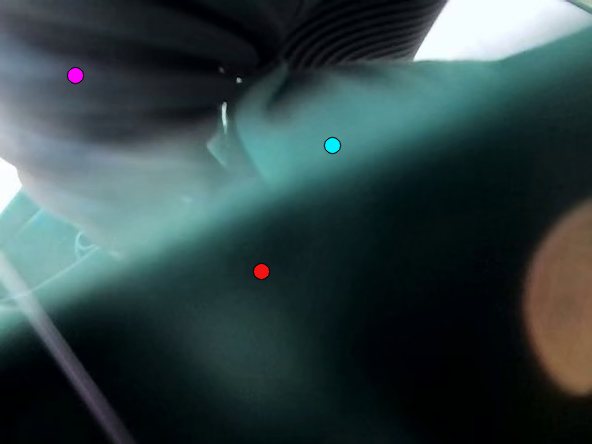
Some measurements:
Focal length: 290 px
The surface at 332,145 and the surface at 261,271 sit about 3.5 cm from each other.
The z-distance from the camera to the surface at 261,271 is 6.3 cm.
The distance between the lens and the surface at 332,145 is 7.1 cm.
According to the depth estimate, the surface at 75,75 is 8.0 cm from the camera.
